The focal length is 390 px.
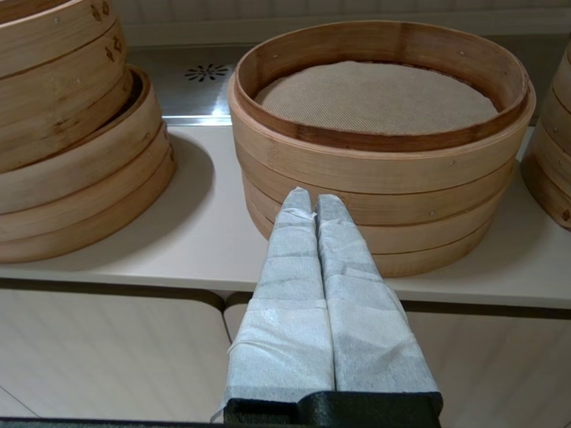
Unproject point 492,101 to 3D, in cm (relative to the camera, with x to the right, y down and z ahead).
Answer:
(18.6, -10.2, 35.2)

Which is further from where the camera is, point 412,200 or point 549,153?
point 549,153

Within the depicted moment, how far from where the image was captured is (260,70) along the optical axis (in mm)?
371

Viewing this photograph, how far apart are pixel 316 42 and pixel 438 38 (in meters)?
0.121

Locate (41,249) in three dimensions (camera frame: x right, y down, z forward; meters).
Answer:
(-0.236, 0.034, 0.367)

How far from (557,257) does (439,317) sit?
0.388 ft

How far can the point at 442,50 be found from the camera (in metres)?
0.389

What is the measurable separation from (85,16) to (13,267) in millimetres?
248

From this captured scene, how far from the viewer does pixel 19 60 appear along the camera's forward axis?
276mm

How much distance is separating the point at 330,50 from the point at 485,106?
0.170 meters

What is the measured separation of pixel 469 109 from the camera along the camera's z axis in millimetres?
343

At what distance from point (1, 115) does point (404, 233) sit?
1.049 ft

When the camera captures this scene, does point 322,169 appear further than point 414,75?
No

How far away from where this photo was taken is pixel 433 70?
0.401 m

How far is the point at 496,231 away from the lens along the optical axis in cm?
37.2

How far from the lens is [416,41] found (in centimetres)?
40.2

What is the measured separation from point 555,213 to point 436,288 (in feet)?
0.508

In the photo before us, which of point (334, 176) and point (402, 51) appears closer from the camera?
point (334, 176)

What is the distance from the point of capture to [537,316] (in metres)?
0.335

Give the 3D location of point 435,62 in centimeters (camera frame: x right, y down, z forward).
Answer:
(15.3, -15.5, 39.7)

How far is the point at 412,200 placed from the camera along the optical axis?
278mm
